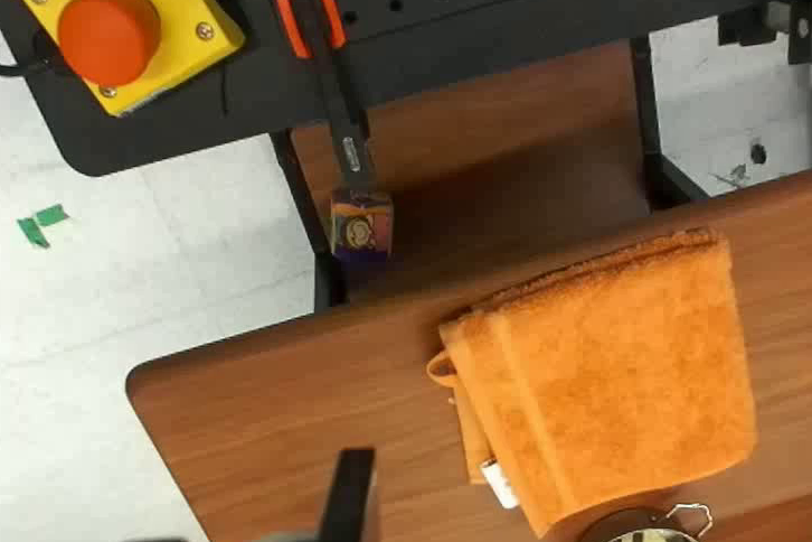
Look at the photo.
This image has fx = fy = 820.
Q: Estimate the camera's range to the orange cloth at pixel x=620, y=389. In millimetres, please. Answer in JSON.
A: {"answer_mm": 533}
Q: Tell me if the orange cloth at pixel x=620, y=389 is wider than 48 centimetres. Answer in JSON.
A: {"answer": false}
